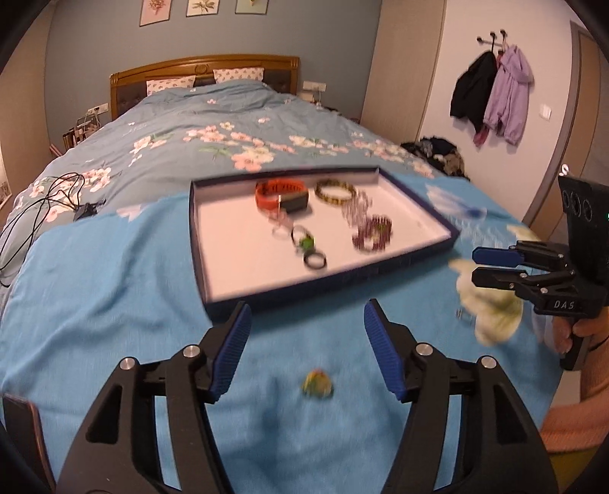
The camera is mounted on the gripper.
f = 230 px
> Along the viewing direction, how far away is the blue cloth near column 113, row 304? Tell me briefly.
About 145 mm.
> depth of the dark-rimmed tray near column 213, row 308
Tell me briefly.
It's roughly 146 mm from the lens.
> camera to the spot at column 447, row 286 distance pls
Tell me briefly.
Its depth is about 222 mm.
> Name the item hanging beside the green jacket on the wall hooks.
The jackets are black and purple, not green.
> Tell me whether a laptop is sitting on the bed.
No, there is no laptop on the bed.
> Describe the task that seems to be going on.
Sorting small accessories into a tray with grippers.
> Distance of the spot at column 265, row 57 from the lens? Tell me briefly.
1597 mm from the camera.
